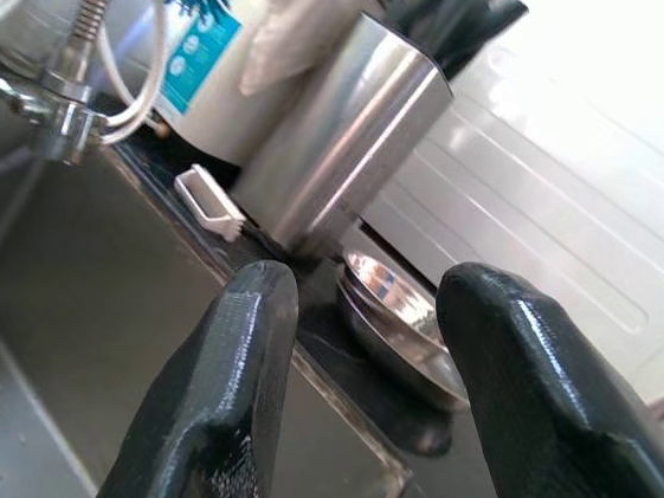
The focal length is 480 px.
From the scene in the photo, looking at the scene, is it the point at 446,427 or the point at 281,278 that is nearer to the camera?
the point at 281,278

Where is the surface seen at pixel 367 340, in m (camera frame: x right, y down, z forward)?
(0.029, 0.076, 0.393)

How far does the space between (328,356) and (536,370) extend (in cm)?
29.9

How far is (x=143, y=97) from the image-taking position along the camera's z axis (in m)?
0.364

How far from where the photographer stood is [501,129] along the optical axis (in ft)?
2.147

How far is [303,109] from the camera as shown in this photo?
1.466ft

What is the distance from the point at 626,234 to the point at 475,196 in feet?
0.642

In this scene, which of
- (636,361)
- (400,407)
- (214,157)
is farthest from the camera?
(636,361)

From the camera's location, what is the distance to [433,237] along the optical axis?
2.248 feet

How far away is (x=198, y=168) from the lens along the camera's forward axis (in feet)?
1.384

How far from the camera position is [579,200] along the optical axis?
61.6 cm

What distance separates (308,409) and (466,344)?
0.859ft

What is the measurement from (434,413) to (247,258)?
0.203 meters

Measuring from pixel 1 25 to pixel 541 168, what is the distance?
609mm

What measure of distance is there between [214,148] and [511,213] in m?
0.408

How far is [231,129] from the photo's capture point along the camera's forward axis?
0.467 m

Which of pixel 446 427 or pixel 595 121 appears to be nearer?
pixel 446 427

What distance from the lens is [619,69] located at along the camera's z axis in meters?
0.600

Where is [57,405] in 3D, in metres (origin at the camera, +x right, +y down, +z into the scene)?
(-0.246, 0.140, 0.421)

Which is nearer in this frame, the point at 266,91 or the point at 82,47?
the point at 82,47

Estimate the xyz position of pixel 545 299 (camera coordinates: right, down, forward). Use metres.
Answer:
(0.033, 0.008, 0.073)

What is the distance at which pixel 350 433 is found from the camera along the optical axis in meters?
0.320

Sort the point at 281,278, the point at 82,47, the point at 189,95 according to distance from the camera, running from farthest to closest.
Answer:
the point at 189,95
the point at 82,47
the point at 281,278
